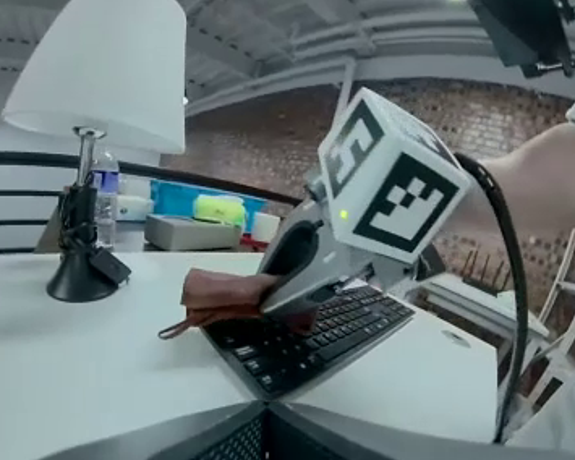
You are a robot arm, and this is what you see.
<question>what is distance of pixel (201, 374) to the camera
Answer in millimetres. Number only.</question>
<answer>176</answer>
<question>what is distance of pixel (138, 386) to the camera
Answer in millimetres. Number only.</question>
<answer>141</answer>
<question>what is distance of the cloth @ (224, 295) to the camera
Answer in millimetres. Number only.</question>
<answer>199</answer>
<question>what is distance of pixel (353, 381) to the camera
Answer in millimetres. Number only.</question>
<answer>219</answer>
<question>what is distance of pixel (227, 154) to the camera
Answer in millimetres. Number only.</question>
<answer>3944</answer>
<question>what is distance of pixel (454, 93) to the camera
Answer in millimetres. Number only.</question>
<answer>1863</answer>
